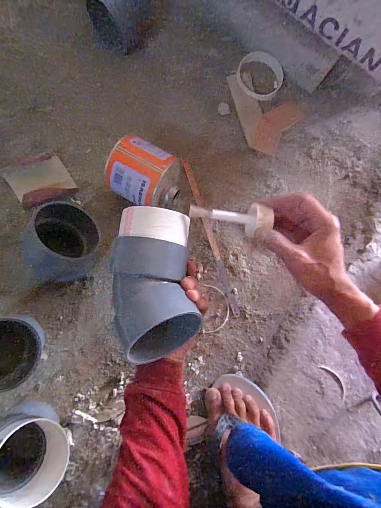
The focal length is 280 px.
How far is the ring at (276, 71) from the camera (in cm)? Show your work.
Edge pixels: (259, 51), (259, 101)
Physical size ≈ 9.8 cm
Size in the image = 101 − 51 = 50 px
Distance from the camera = focal length × physical size ÷ size in the image = 280 × 9.8 ÷ 50 = 54.9 cm
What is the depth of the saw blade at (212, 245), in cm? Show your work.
Edge pixels: (184, 160), (236, 316)
Physical size ≈ 30.0 cm
Size in the image = √((236 − 184)² + (316 − 160)²) = 164 px
Distance from the camera = focal length × physical size ÷ size in the image = 280 × 30.0 ÷ 164 = 51.2 cm
